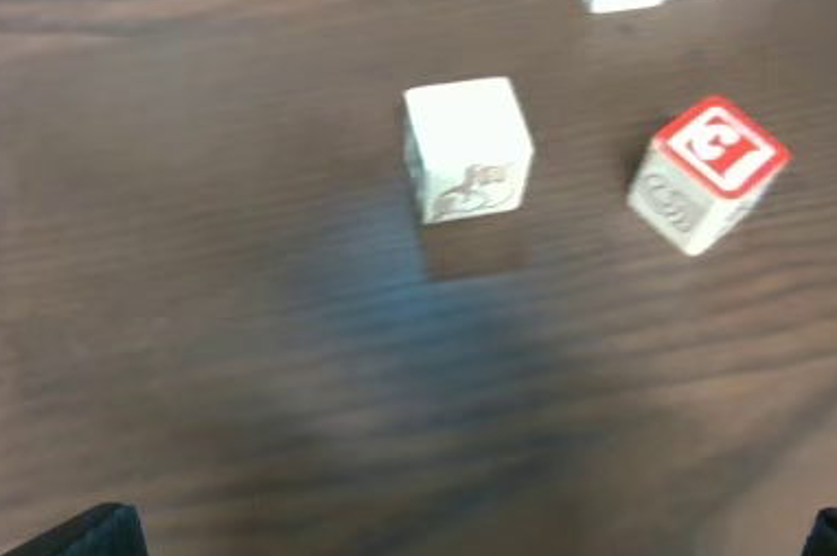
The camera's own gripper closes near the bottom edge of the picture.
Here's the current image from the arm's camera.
Prompt: Which is closer, the cube at (469,149) or the block at (713,163), to the gripper fingertips? Tell me briefly.
Response: The nearer one: the cube.

